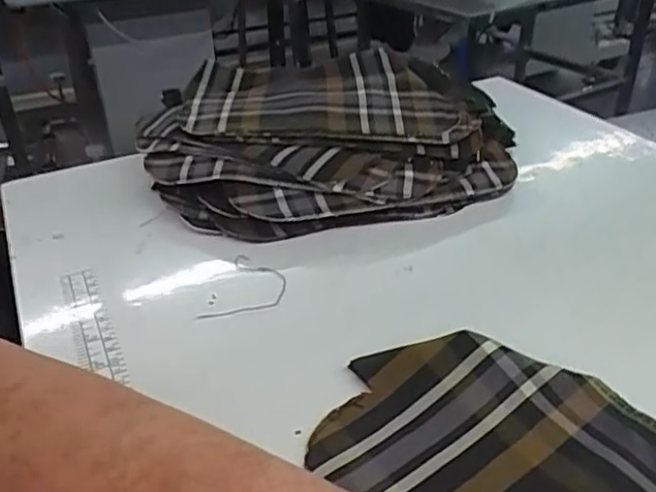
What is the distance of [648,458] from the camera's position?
285 millimetres

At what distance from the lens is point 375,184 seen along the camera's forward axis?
46.2 cm

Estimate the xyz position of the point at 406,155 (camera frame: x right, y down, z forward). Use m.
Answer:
(0.059, -0.068, 0.483)

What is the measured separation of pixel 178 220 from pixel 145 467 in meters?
0.275

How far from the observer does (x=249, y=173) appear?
0.460 meters

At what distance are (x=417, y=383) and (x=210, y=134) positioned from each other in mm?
275

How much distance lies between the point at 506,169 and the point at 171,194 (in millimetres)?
261

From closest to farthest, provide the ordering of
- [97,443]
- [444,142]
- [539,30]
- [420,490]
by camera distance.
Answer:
[97,443] → [420,490] → [444,142] → [539,30]

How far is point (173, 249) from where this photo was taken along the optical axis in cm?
47.1

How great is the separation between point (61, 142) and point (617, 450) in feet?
7.787

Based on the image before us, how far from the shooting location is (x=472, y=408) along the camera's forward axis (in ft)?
1.016

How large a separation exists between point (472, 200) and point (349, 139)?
0.341 ft

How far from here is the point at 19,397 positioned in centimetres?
24.0

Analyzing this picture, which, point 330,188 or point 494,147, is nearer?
point 330,188

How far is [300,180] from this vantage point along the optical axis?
1.499 ft

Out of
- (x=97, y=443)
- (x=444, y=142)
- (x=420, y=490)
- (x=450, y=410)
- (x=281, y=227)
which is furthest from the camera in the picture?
(x=444, y=142)

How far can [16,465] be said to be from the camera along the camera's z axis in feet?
0.742

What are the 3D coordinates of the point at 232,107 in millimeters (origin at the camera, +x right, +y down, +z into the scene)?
(-80, -116, 536)

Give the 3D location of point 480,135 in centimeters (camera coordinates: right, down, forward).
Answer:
(12.4, -9.1, 52.3)

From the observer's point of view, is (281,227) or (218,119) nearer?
(281,227)

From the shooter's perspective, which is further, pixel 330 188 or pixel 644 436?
pixel 330 188

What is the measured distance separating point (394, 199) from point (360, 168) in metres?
0.036

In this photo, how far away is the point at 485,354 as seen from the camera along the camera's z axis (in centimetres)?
32.4
